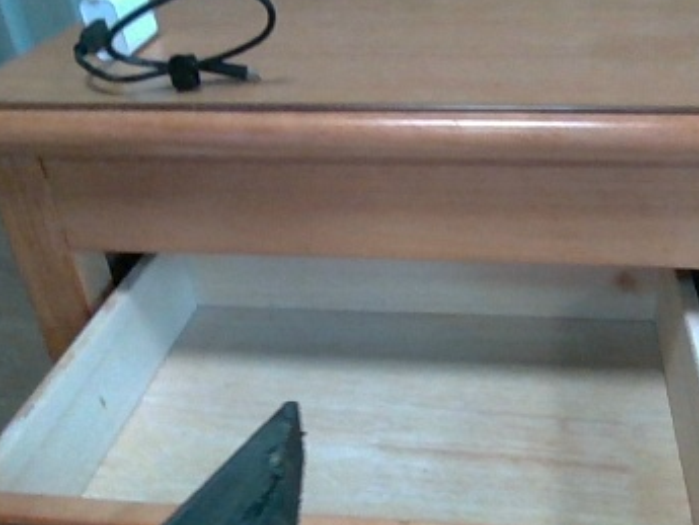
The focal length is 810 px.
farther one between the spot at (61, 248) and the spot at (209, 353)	spot at (209, 353)
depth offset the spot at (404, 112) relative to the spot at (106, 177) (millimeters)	-59
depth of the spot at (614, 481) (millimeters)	428
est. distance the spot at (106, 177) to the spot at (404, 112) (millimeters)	170
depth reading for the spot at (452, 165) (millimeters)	399
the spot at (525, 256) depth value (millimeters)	420
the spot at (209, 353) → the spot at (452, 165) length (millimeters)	241
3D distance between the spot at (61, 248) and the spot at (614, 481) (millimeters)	338
